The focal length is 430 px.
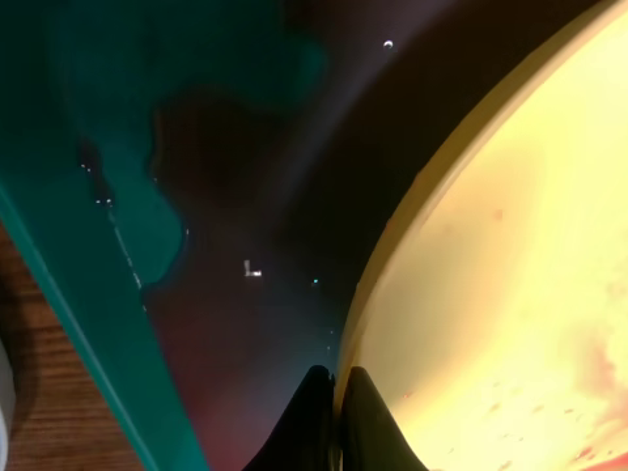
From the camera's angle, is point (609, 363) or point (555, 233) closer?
point (555, 233)

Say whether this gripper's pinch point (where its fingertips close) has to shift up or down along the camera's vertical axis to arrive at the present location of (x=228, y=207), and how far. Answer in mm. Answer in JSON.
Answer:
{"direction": "up", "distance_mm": 41}

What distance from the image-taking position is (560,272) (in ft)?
0.324

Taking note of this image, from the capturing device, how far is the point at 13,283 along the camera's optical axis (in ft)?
0.406

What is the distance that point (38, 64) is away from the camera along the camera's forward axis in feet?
0.291

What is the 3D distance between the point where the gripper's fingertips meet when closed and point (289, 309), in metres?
0.035

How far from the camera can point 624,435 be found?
0.132 m

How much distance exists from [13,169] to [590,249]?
0.437 feet

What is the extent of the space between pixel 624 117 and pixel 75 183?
0.395 ft

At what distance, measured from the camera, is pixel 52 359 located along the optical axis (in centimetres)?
14.0

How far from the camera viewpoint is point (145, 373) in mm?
134

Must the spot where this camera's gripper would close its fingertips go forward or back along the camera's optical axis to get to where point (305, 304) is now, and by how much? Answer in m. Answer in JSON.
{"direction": "forward", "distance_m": 0.030}

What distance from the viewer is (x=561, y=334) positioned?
4.24 inches

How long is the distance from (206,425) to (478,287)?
113 millimetres

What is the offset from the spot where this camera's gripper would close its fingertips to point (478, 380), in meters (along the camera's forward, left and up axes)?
(0.013, -0.039, -0.004)

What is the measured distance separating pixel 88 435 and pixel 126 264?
0.090 m

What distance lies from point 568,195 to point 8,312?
15.4 centimetres

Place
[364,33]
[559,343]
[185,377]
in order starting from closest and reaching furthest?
[364,33]
[559,343]
[185,377]

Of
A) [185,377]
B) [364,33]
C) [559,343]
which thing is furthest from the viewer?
[185,377]

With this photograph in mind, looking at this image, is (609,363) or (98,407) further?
(98,407)

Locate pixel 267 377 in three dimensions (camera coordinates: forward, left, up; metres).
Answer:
(0.142, 0.015, -0.047)

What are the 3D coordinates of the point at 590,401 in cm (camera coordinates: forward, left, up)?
(12.1, -8.3, -4.9)

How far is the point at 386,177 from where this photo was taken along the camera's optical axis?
10.2 cm

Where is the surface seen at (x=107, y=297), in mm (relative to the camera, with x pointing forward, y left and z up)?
(116, 55, -17)

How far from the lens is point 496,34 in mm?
84

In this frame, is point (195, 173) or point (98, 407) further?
point (98, 407)

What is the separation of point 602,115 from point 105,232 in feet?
0.380
